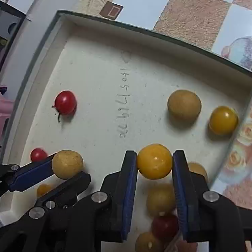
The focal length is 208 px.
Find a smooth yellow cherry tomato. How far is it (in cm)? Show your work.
Pixel: (154, 161)
Edges: (154, 143), (154, 179)
Span in pixels = 179 - 143 = 36 px
Physical span ≈ 2.2 cm
Distance from the camera = focal length × physical span / span in pixels = 208 × 2.2 / 36 = 12.7 cm
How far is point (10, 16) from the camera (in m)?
1.034
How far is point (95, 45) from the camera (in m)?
0.207
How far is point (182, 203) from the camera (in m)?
0.077
